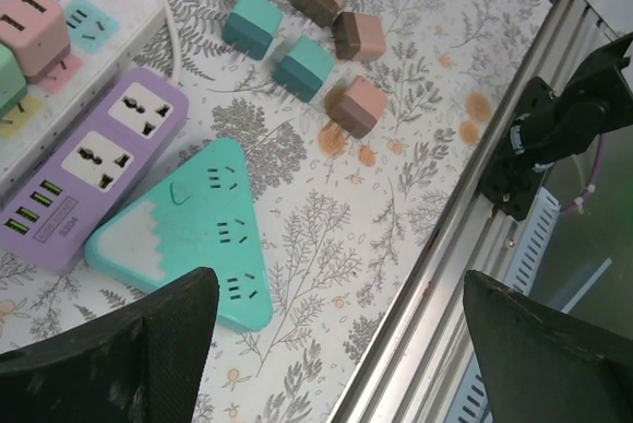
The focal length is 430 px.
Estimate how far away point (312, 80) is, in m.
0.386
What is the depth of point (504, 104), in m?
0.531
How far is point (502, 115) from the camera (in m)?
0.520
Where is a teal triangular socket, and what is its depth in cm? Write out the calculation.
Location: (191, 228)
Edges: (152, 188), (259, 330)
Span in pixels = √((259 - 152)² + (330 - 188)²) = 178 px
True span ≈ 12.7 cm
Distance from the camera = focal length × true span / span in pixels = 430 × 12.7 / 178 = 30.7 cm
